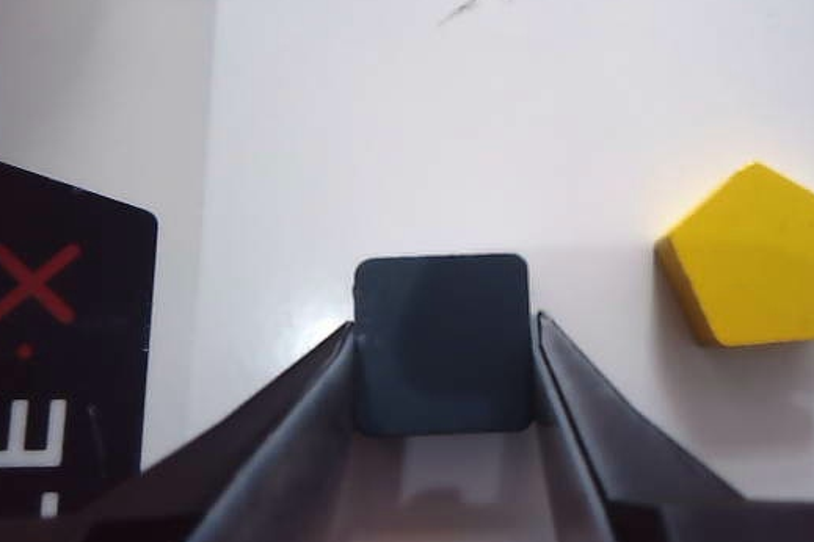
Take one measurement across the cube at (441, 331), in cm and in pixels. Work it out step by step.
Actual span ≈ 3.1 cm
Endpoints: (439, 255), (445, 434)
Span in pixels = √((445 − 439)² + (434 − 255)²) = 179 px
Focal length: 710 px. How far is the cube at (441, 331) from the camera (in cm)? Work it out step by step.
Distance from the camera = focal length × actual span / span in pixels = 710 × 3.1 / 179 = 12.3 cm
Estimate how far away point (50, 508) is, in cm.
16.8
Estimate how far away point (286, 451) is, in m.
0.089
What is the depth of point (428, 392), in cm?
12.4
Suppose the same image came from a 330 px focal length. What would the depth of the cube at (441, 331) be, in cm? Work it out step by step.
Distance from the camera = focal length × actual span / span in pixels = 330 × 3.1 / 179 = 5.7 cm
